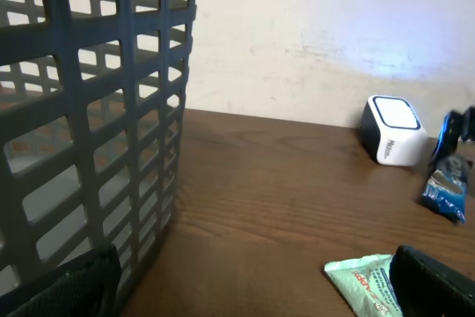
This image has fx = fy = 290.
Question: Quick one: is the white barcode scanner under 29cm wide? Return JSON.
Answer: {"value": true}

